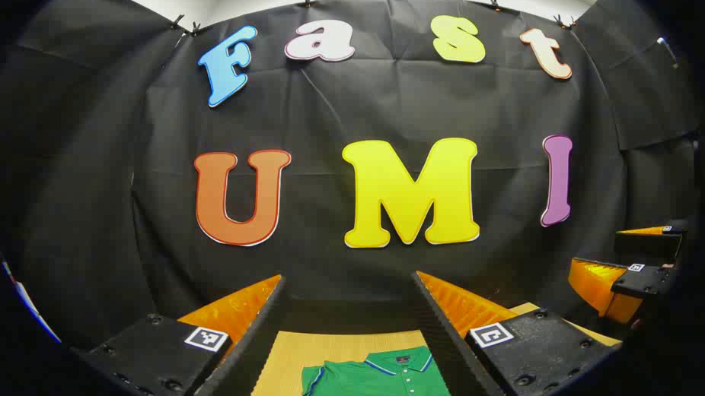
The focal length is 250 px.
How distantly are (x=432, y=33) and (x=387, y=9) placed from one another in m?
0.200

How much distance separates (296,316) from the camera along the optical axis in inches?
22.71

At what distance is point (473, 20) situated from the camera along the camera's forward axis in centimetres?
57.8

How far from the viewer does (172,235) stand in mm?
560

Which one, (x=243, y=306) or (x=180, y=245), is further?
(x=180, y=245)

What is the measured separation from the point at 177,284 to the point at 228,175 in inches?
17.21

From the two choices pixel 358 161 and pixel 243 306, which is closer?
pixel 243 306

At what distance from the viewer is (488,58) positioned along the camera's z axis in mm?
578

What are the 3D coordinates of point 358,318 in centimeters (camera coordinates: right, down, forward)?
(1.8, 37.0, 57.7)

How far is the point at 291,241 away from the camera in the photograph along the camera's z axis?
579 millimetres

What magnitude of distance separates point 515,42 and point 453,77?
37.8cm

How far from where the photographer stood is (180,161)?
57.8cm

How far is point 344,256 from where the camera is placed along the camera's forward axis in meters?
0.575

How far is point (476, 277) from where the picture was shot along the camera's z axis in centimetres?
56.4

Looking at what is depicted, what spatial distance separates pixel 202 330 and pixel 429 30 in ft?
3.015

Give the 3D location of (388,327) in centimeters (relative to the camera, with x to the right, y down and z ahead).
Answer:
(10.1, 41.9, 58.9)

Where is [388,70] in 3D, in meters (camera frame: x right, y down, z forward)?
(0.105, -0.410, 0.596)

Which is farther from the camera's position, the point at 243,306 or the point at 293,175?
the point at 293,175

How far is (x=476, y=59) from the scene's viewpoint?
58.5 centimetres

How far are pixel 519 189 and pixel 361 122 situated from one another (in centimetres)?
47.2

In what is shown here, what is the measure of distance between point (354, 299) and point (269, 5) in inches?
47.87
